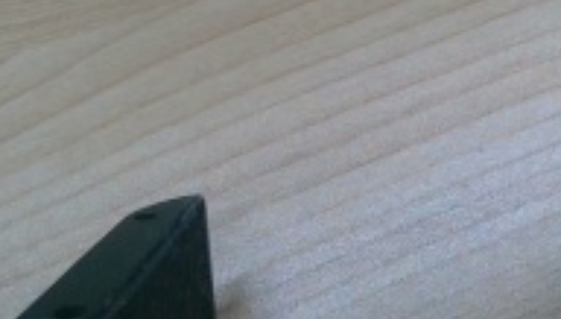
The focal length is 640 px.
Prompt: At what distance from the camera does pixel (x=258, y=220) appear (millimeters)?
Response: 120

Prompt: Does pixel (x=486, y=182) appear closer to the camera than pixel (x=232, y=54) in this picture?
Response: yes

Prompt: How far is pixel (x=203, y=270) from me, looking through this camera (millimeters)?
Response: 90

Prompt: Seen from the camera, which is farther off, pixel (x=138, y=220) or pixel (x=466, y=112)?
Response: pixel (x=466, y=112)

